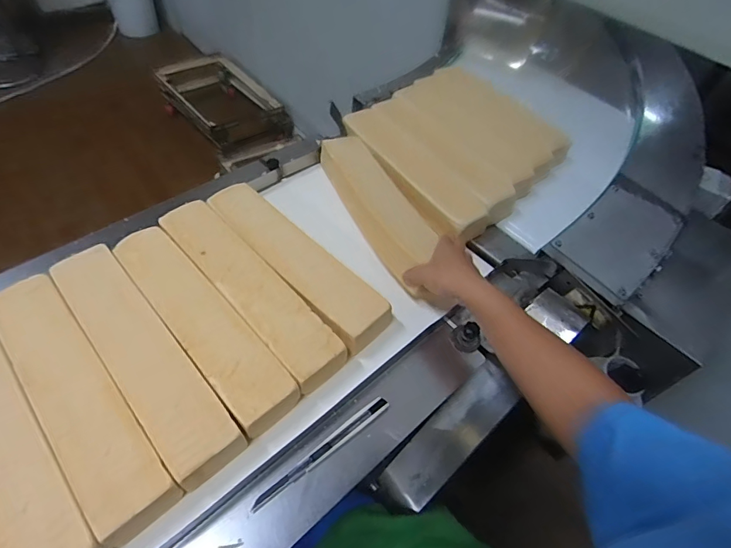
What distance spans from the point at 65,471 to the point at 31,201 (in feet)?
6.742

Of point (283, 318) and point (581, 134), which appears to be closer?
point (283, 318)

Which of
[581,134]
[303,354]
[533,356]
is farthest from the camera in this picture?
[581,134]

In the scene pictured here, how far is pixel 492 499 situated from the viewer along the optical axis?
124.5cm

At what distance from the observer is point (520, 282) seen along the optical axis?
0.681 m

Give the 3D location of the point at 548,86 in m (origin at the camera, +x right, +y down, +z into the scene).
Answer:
(0.473, -0.483, 1.076)

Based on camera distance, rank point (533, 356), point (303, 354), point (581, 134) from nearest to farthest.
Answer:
point (533, 356) → point (303, 354) → point (581, 134)

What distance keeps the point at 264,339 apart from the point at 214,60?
7.867ft

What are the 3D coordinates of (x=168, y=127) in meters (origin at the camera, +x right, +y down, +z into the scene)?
(-1.038, -0.771, 2.236)

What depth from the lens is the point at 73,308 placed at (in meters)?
0.543

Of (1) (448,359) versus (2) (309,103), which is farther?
(2) (309,103)

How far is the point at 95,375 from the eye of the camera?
0.491 m

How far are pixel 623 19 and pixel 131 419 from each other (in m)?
1.470

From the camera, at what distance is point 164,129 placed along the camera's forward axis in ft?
7.341

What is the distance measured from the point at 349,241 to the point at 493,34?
0.780 metres

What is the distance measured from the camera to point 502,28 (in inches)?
43.75

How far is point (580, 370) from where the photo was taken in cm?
44.9

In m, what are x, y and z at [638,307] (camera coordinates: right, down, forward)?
(0.447, 0.054, 0.680)

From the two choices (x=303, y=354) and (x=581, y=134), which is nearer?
(x=303, y=354)

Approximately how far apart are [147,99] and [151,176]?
73.1 cm

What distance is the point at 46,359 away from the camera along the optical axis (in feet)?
1.643

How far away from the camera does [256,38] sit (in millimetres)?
2152

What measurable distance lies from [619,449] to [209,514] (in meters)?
0.412
